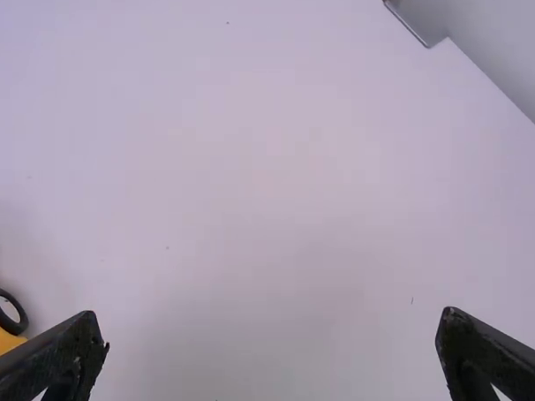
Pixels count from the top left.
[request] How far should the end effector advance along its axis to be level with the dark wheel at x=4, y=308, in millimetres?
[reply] roughly 57 millimetres
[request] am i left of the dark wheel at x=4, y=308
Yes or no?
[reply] no
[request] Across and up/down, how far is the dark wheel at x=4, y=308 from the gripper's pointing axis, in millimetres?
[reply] left: 129 millimetres, down: 47 millimetres
